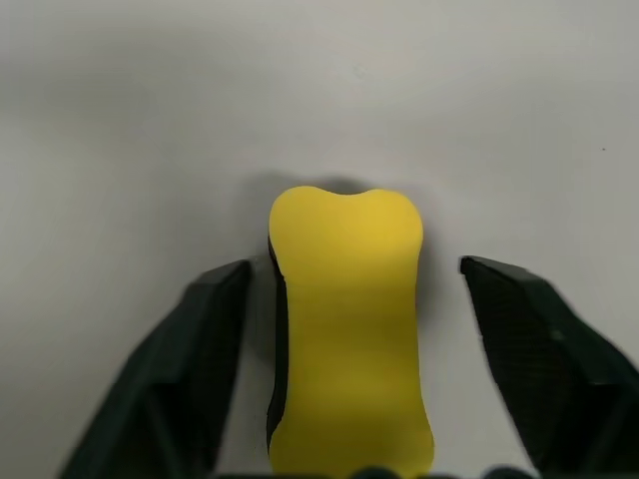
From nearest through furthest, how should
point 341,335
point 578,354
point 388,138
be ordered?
point 578,354 < point 341,335 < point 388,138

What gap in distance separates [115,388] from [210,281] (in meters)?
0.027

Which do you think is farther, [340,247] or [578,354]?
[340,247]

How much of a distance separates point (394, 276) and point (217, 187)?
0.057 m

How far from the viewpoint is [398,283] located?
3.88 inches

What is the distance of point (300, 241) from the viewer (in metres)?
0.100

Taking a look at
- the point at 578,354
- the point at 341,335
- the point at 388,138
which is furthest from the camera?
the point at 388,138

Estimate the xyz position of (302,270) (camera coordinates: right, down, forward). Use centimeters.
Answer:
(-0.3, 0.8, 9.7)

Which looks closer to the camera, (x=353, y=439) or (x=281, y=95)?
(x=353, y=439)

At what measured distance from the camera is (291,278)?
0.096 meters

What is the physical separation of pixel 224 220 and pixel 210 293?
0.134 ft

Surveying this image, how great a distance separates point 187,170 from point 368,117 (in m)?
0.059

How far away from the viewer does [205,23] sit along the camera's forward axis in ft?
0.383

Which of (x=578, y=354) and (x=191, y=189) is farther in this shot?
(x=191, y=189)

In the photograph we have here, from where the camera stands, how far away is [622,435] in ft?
0.210

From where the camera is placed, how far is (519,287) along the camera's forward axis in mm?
78

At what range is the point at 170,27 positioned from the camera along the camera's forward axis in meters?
0.115

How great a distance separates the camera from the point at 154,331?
2.64 inches

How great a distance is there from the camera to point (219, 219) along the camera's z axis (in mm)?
114

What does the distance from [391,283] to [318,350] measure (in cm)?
2.5

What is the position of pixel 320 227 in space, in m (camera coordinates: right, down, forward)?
(0.002, -0.003, 0.101)

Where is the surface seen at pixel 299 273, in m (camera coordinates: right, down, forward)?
(-0.004, 0.009, 0.097)
